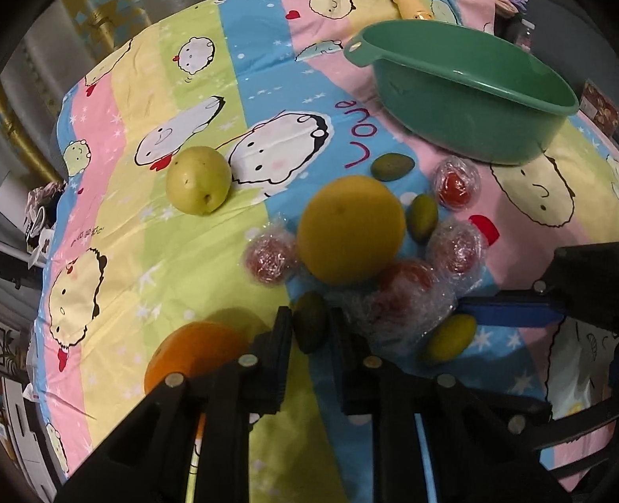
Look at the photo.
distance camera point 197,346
9.1 centimeters
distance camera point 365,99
21.7 centimeters
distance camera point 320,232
10.7 centimeters
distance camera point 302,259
11.7 centimeters
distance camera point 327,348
11.8 centimeters
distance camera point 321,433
9.6 centimeters
